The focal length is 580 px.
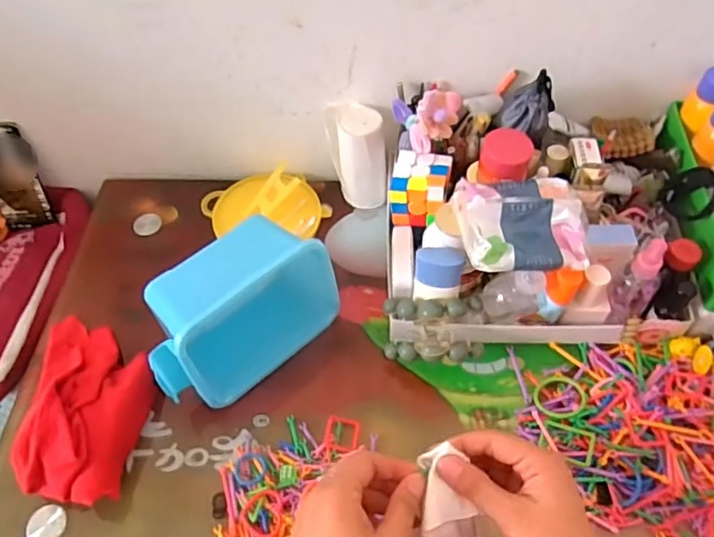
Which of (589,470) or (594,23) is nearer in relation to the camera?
(589,470)

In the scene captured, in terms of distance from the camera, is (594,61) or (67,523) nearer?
(67,523)

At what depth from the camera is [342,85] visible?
2.103 ft

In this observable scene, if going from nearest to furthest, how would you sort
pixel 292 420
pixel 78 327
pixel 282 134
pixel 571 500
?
pixel 571 500
pixel 292 420
pixel 78 327
pixel 282 134

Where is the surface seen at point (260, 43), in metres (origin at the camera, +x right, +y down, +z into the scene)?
(-0.099, -0.232, 0.600)

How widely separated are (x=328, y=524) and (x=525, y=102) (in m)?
0.427

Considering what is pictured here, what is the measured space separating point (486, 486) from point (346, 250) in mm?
393

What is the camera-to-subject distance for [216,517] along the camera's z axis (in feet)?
1.712

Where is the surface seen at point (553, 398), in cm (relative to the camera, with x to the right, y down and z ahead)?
(19.3, 12.7, 57.1)

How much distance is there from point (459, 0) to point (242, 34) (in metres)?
0.220

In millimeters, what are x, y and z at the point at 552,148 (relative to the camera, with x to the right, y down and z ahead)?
(202, -124, 605)

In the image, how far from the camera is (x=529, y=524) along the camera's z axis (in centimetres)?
36.0

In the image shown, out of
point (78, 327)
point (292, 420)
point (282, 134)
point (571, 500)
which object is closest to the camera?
point (571, 500)

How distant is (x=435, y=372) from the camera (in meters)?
0.598

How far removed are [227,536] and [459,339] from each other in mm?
280

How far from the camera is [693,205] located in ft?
1.896

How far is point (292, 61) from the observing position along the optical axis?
61.5cm

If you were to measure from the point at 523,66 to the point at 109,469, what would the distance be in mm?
566

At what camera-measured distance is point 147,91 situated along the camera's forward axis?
2.198ft

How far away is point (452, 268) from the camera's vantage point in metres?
0.540

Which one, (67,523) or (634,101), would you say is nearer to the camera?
(67,523)

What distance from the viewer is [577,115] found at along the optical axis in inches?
26.38

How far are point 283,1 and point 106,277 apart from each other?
0.372 m
